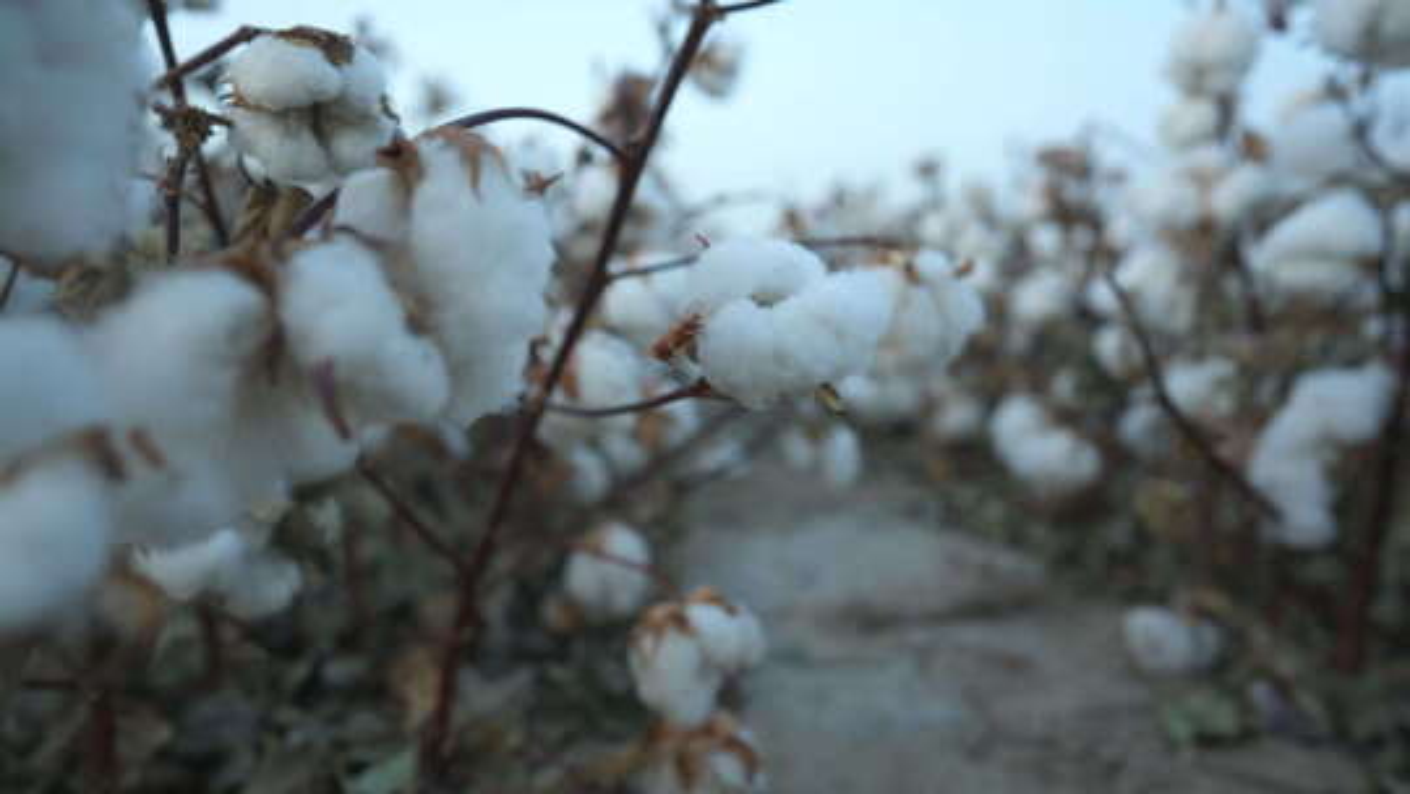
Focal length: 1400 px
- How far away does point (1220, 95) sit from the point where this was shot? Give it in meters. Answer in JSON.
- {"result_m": 0.840}
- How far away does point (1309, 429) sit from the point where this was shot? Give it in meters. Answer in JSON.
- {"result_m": 0.732}
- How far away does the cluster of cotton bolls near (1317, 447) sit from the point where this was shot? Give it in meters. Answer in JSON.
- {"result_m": 0.736}
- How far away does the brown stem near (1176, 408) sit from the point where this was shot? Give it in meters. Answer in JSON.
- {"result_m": 0.662}
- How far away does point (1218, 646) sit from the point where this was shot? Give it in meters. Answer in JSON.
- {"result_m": 0.750}
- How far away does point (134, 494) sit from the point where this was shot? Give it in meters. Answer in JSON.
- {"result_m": 0.278}
